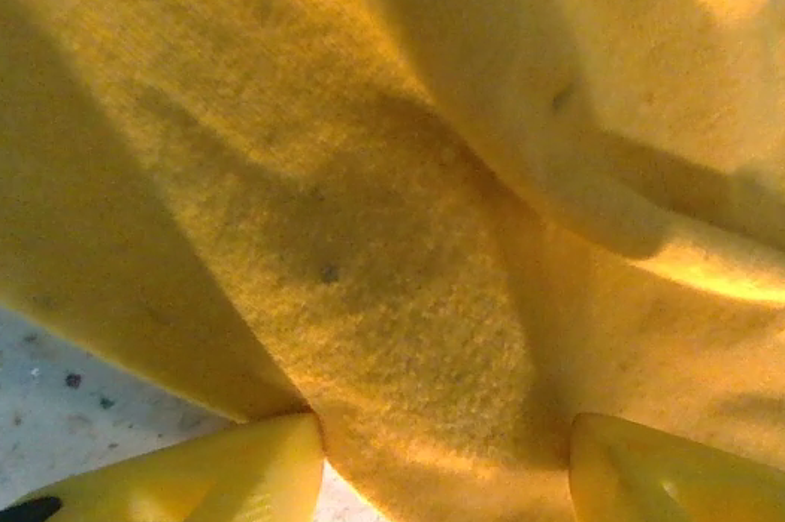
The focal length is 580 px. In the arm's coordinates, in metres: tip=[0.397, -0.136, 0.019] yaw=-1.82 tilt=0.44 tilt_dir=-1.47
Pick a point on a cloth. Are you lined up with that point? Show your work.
Cloth: at (451, 164)
Spot straight below the gripper: (440, 443)
Offset right in the image ≈ 0.004 m
Offset up in the image ≈ 0.043 m
Image right, in the arm's axes = (cos(yaw), sin(yaw)) = (cos(-1.82), sin(-1.82)) = (-0.247, -0.969)
Image up, in the arm's axes = (-sin(yaw), cos(yaw)) = (0.969, -0.247)
Move = offset right * image right + offset up * image up = 0.004 * (-0.247, -0.969) + 0.043 * (0.969, -0.247) = (0.041, -0.014) m
New position = tip + move = (0.397, -0.136) + (0.041, -0.014) = (0.438, -0.150) m
Distance to move = sqrt(0.041^2 + (-0.014)^2) = 0.043 m
Lined up (within 0.02 m)? 0.043 >= 0.02, so no
